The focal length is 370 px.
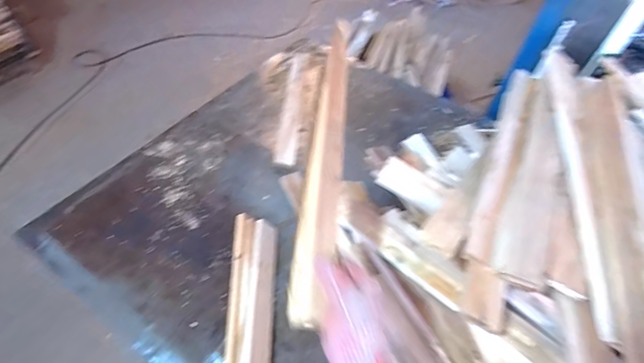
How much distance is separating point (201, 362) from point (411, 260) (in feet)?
1.295

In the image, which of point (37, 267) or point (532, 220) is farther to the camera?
point (37, 267)

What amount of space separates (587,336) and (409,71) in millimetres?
1256

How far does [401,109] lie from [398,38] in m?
0.582

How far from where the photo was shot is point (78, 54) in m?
2.279

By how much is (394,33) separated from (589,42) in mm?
825

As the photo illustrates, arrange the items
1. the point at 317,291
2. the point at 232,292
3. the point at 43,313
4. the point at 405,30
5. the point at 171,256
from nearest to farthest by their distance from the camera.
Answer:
the point at 317,291 < the point at 232,292 < the point at 171,256 < the point at 43,313 < the point at 405,30

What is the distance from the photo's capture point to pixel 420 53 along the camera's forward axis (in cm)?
154.5

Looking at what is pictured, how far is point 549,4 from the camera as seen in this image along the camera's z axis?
858 millimetres

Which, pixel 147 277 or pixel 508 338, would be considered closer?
pixel 508 338

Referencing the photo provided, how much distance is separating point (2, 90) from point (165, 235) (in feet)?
6.423

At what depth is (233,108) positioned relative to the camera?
41.02 inches

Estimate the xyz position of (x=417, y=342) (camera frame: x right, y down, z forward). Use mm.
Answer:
(148, 249, 575)

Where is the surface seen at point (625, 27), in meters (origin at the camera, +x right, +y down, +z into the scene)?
(0.650, -0.330, 0.798)

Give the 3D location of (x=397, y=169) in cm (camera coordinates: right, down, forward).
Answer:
(12.0, -1.8, 59.5)

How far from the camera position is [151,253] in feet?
2.482

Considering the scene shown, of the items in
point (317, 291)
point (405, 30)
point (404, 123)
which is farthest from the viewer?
point (405, 30)

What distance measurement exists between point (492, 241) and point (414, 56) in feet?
4.029

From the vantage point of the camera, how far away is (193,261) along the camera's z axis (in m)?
0.749

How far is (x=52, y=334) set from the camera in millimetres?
1256

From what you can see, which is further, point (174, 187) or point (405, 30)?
point (405, 30)

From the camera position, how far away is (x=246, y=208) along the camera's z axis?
0.841 m

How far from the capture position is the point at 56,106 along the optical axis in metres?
1.961
